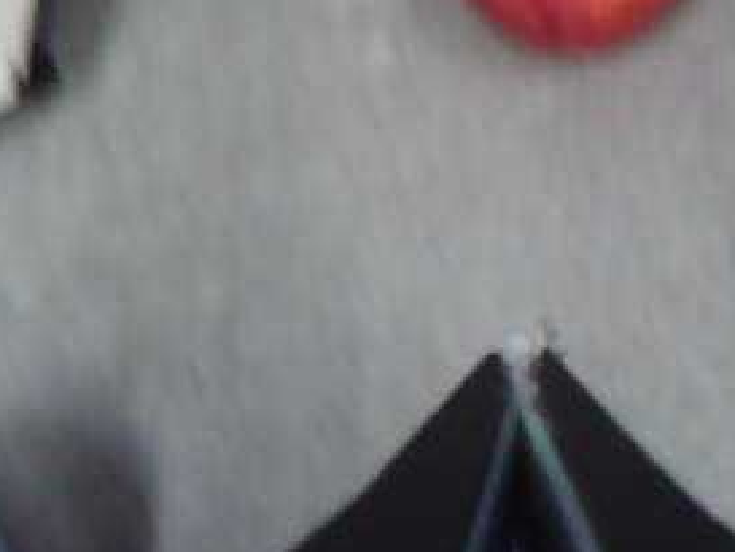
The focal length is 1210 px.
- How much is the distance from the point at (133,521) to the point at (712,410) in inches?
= 7.2
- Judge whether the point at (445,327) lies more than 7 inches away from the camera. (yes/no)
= Yes.
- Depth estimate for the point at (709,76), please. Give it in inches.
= 13.8
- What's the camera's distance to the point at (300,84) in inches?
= 17.2
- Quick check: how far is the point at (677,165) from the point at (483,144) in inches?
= 2.7
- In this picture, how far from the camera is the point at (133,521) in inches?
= 15.5
